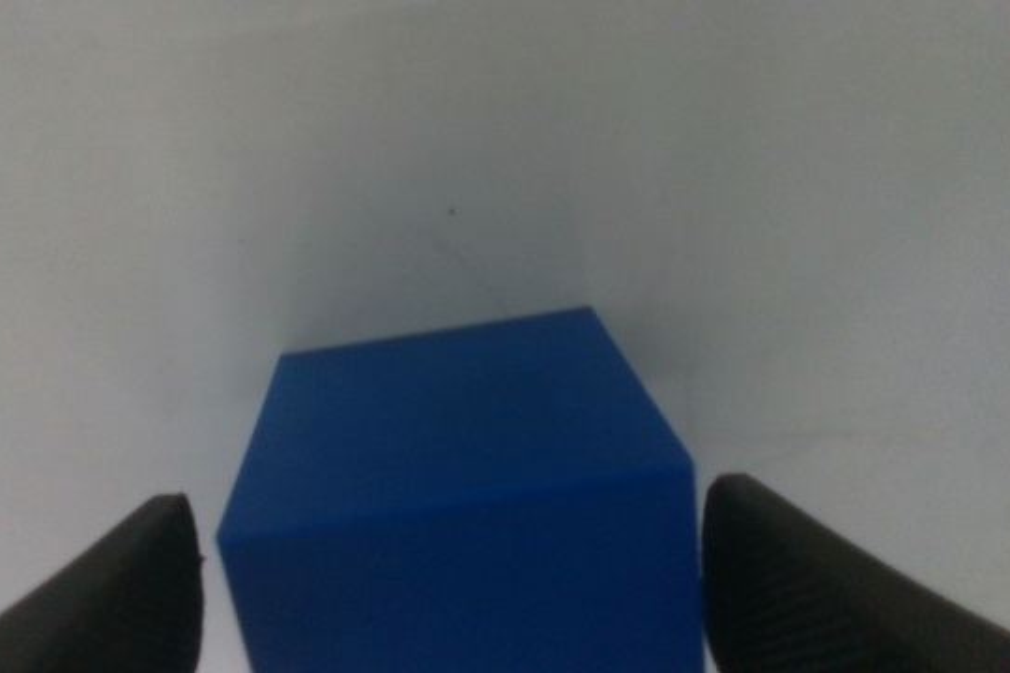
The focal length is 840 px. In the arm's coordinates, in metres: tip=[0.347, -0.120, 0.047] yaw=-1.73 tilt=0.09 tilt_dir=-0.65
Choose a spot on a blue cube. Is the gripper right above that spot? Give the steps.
Blue cube: at (461, 488)
Where the gripper would land: (467, 544)
Gap right in the picture ≈ -0.001 m
Gap up in the picture ≈ 0.021 m
Picture right, in the arm's axes = (cos(yaw), sin(yaw)) = (cos(-1.73), sin(-1.73)) = (-0.159, -0.987)
Picture up, in the arm's axes = (-sin(yaw), cos(yaw)) = (0.987, -0.159)
Move = gap right × picture right + gap up × picture up = -0.001 × (-0.159, -0.987) + 0.021 × (0.987, -0.159) = (0.021, -0.002) m
Target = tip + move = (0.347, -0.120) + (0.021, -0.002) = (0.368, -0.122) m
Distance to move = √(0.021² + (-0.002)²) = 0.021 m
Lined up (within 0.02 m)? 0.021 ≥ 0.02, so no
